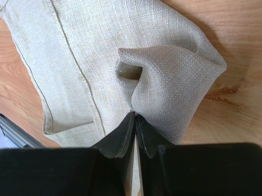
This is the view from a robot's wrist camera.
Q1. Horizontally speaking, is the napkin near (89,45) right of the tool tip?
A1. no

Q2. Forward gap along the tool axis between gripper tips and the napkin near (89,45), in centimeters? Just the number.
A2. 5.4

